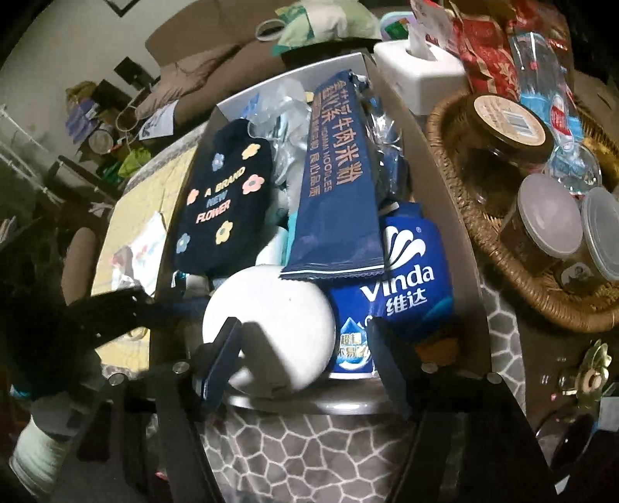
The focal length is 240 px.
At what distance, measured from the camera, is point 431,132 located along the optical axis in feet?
0.64

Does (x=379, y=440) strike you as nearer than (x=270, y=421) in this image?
Yes

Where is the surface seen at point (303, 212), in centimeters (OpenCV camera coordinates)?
(0.0, -3.0, 16.2)

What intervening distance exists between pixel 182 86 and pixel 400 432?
1.35m

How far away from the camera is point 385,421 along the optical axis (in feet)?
0.57

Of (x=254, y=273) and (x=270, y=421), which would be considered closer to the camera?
(x=254, y=273)

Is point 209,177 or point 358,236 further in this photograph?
point 209,177

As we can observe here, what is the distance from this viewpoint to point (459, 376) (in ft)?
0.21

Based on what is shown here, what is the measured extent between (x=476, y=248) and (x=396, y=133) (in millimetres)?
143

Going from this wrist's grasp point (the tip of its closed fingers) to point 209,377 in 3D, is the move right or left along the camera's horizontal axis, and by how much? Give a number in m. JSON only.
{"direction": "left", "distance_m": 0.034}

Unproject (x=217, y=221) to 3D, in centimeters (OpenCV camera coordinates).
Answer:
(-7.7, -3.1, 20.1)

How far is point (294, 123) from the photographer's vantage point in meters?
0.23

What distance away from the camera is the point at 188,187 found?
25.0 cm

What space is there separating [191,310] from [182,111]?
1148mm

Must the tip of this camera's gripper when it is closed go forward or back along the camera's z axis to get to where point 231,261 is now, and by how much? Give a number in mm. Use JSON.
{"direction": "forward", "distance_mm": 58}

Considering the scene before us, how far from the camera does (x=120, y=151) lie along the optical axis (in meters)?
1.10

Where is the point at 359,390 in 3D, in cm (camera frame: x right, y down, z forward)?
(3.1, 7.4, 11.5)

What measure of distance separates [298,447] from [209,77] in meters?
1.32

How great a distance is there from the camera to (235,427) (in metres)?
0.22

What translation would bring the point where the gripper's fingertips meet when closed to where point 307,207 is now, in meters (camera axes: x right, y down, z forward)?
(0.001, -0.071, 0.033)

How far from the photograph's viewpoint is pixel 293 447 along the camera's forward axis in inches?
7.55

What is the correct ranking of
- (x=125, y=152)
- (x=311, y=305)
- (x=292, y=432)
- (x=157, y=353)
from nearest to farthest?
(x=311, y=305)
(x=157, y=353)
(x=292, y=432)
(x=125, y=152)

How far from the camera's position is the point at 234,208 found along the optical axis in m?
0.19

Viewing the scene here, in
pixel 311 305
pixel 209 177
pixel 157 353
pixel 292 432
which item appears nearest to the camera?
pixel 311 305

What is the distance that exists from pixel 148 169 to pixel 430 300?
0.82 m

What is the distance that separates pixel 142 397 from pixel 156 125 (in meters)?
1.32

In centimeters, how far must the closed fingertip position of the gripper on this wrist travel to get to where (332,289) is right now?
2.8
